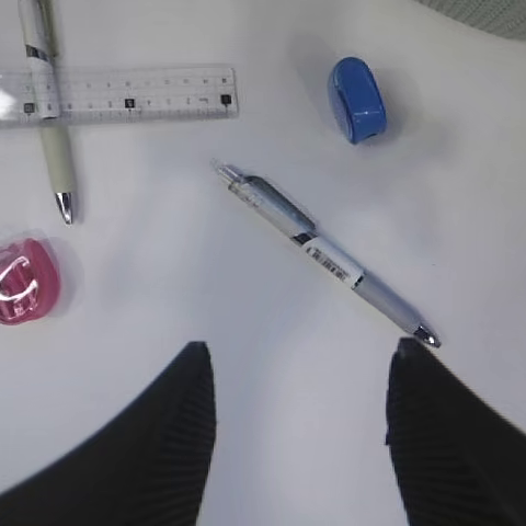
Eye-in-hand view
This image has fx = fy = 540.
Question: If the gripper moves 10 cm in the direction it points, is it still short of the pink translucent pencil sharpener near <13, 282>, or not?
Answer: yes

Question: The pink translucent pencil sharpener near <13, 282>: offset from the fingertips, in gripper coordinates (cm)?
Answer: left: 13.9, down: 5.7, forward: 14.2

